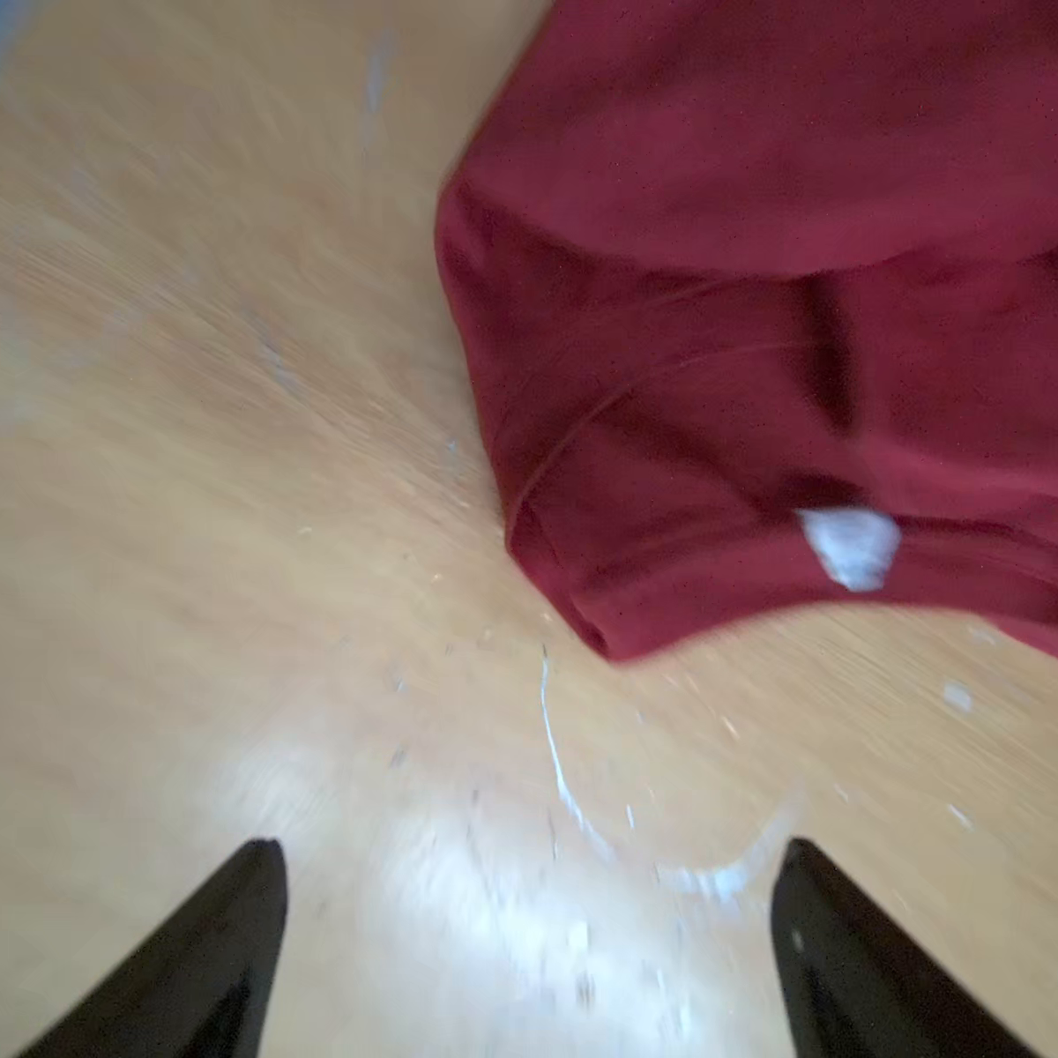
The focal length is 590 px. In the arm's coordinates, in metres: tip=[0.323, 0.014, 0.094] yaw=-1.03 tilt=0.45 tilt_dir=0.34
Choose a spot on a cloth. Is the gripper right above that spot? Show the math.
Cloth: pixel (885, 320)
Where the gripper would land: (469, 696)
Gap right in the image ≈ 0.113 m
Gap up in the image ≈ 0.103 m
Image right, in the arm's axes = (cos(yaw), sin(yaw)) = (cos(-1.03), sin(-1.03)) = (0.515, -0.857)
Image up, in the arm's axes = (-sin(yaw), cos(yaw)) = (0.857, 0.515)
Move = gap right * image right + gap up * image up = 0.113 * (0.515, -0.857) + 0.103 * (0.857, 0.515) = (0.146, -0.044) m
Target = tip + move = (0.323, 0.014) + (0.146, -0.044) = (0.469, -0.030) m
Length of the move = sqrt(0.146^2 + (-0.044)^2) = 0.152 m
Lined up (within 0.02 m)? 0.152 >= 0.02, so no
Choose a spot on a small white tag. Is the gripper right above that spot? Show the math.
Small white tag: pixel (848, 545)
Where the gripper would land: (469, 696)
Gap right in the image ≈ 0.105 m
Gap up in the image ≈ 0.045 m
Image right, in the arm's axes = (cos(yaw), sin(yaw)) = (cos(-1.03), sin(-1.03)) = (0.515, -0.857)
Image up, in the arm's axes = (-sin(yaw), cos(yaw)) = (0.857, 0.515)
Move = gap right * image right + gap up * image up = 0.105 * (0.515, -0.857) + 0.045 * (0.857, 0.515) = (0.093, -0.067) m
Target = tip + move = (0.323, 0.014) + (0.093, -0.067) = (0.416, -0.053) m
Length of the move = sqrt(0.093^2 + (-0.067)^2) = 0.115 m
Lined up (within 0.02 m)? 0.115 >= 0.02, so no
